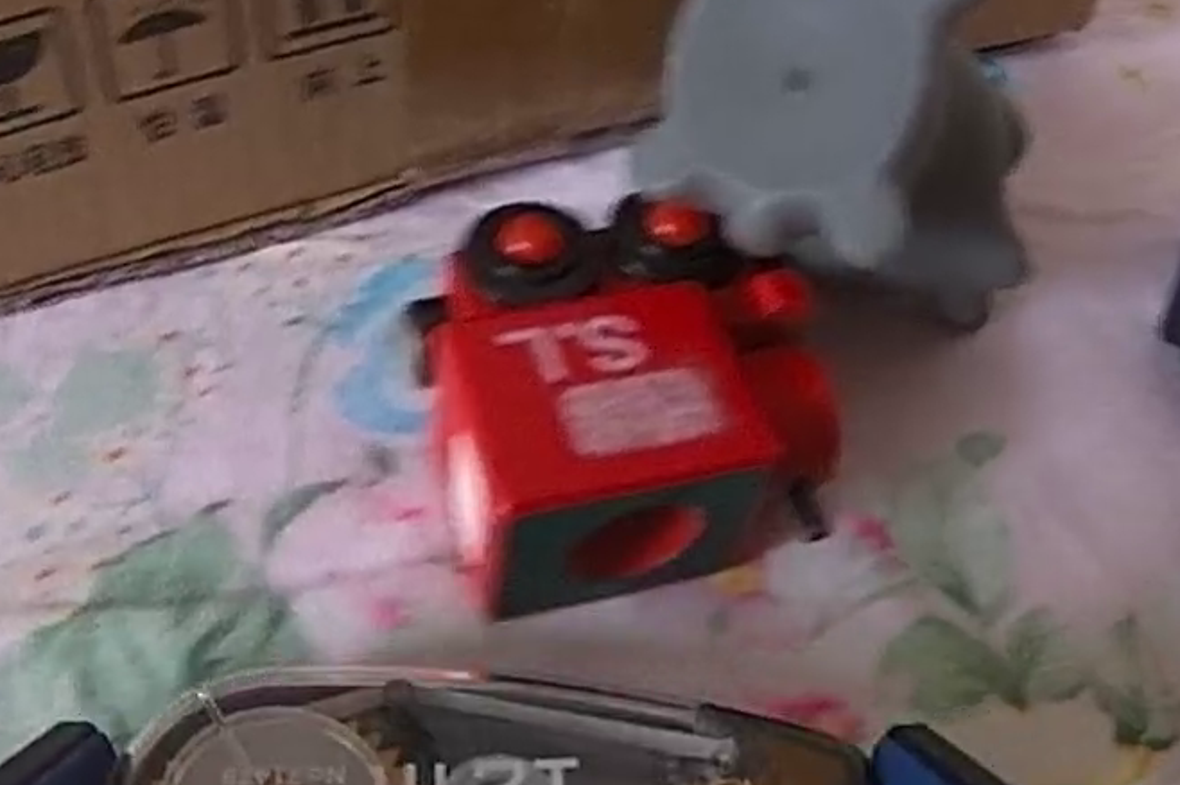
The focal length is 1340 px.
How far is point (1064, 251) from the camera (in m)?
0.22
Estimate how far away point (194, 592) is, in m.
0.17
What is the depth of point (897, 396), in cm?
19.8
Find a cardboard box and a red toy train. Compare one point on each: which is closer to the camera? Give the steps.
Cardboard box: pixel (86, 52), depth ≈ 17.8 cm
Red toy train: pixel (635, 416), depth ≈ 15.8 cm
Compare the depths: 15.8 < 17.8
Answer: red toy train
